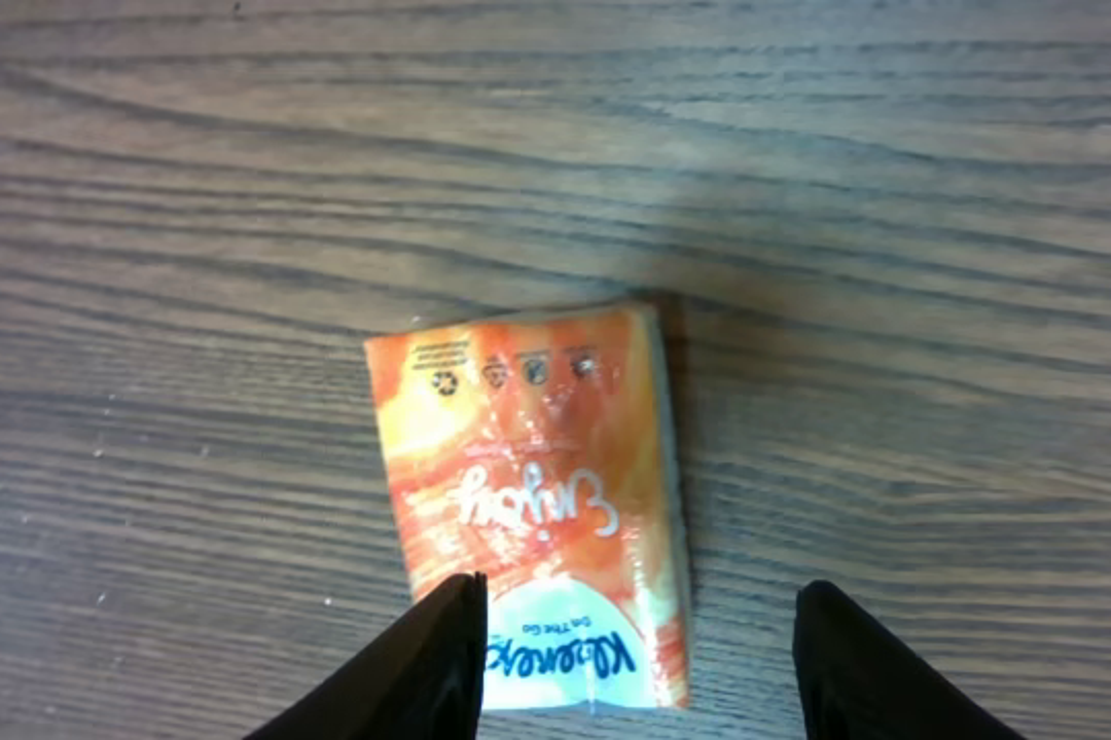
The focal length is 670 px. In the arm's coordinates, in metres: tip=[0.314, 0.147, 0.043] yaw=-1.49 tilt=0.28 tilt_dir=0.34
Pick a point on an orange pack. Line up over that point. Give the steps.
Orange pack: at (521, 401)
Going straight down, the gripper lands at: (656, 545)
Gap right in the picture ≈ -0.023 m
Gap up in the picture ≈ 0.026 m
Picture right, in the arm's axes = (cos(yaw), sin(yaw)) = (cos(-1.49), sin(-1.49)) = (0.081, -0.997)
Picture up, in the arm's axes = (-sin(yaw), cos(yaw)) = (0.997, 0.081)
Move = gap right * picture right + gap up * picture up = -0.023 * (0.081, -0.997) + 0.026 * (0.997, 0.081) = (0.024, 0.025) m
Target = tip + move = (0.314, 0.147) + (0.024, 0.025) = (0.338, 0.172) m
Distance to move = sqrt(0.024^2 + 0.025^2) = 0.035 m
Lined up before the move (within 0.02 m)? 0.035 >= 0.02, so no
